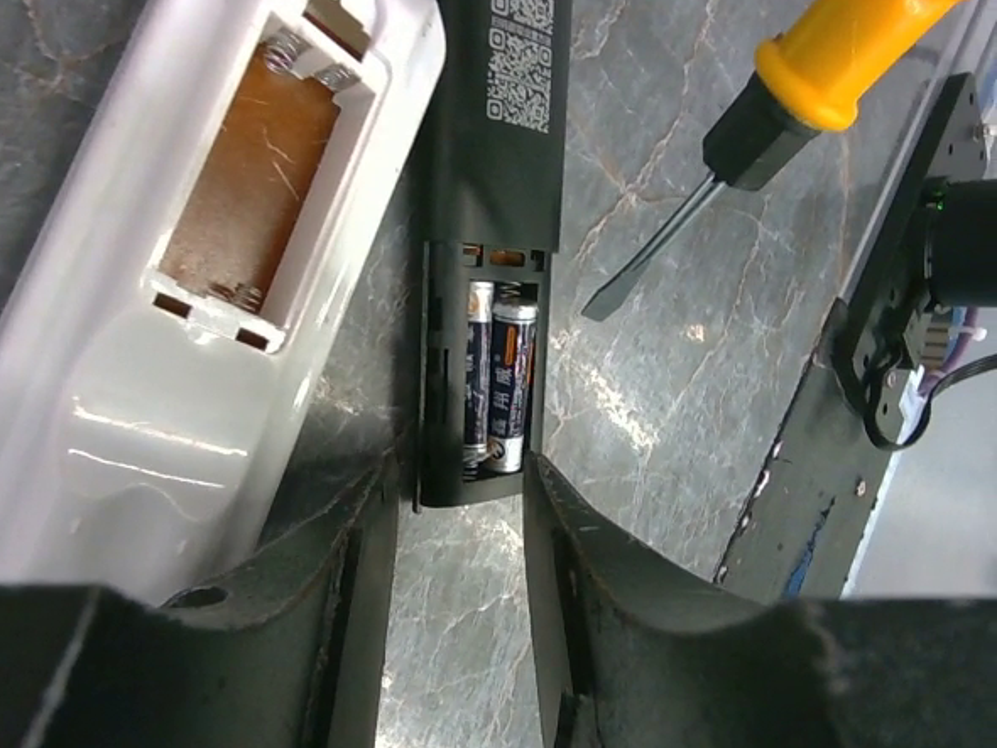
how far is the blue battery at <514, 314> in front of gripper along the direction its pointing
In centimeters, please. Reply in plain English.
2.9 cm from the fingertips.

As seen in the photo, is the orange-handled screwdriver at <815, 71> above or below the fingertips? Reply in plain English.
In the photo, the orange-handled screwdriver at <815, 71> is above the fingertips.

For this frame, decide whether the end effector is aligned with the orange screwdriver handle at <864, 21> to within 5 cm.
No

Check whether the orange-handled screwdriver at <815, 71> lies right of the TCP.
Yes

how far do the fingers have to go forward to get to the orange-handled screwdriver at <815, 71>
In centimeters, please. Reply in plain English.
Roughly 1.5 cm ahead of the tips.

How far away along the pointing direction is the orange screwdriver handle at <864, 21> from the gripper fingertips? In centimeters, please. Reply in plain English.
1.5 cm or so.

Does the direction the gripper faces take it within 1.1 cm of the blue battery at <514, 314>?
No

